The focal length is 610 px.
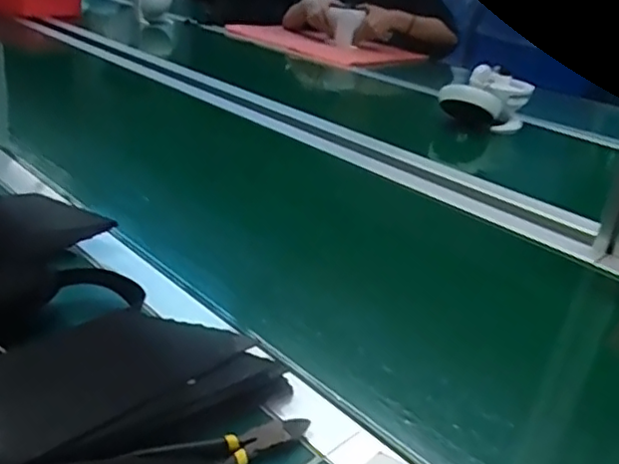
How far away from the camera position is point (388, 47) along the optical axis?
175.4 cm

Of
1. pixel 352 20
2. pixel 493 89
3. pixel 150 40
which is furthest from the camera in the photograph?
pixel 150 40

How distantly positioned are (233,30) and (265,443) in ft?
5.121

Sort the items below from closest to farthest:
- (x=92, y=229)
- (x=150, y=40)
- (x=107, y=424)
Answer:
(x=107, y=424) < (x=92, y=229) < (x=150, y=40)

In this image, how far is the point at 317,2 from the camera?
67.72 inches

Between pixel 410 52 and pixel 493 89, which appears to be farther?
pixel 410 52

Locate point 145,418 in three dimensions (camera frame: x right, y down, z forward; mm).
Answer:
(-101, 115, 373)

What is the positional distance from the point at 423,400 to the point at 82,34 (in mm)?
1513

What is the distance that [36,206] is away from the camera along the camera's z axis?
2.000ft

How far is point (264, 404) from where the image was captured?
1.397 ft

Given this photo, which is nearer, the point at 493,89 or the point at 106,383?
the point at 106,383

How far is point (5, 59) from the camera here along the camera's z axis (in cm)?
181.5

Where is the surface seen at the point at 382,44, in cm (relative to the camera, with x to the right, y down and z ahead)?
(21.0, -54.2, 174.8)

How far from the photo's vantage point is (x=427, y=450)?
414 mm

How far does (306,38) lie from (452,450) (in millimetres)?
1537

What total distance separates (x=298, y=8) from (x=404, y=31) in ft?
1.095

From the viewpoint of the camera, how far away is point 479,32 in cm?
243.7

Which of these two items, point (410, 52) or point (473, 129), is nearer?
point (473, 129)

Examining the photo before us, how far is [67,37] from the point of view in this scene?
161.9cm

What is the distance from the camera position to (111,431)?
1.166ft

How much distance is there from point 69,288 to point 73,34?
4.397ft

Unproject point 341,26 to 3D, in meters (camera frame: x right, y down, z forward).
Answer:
(0.090, -0.579, 1.705)

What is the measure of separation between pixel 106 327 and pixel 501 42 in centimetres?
233.7
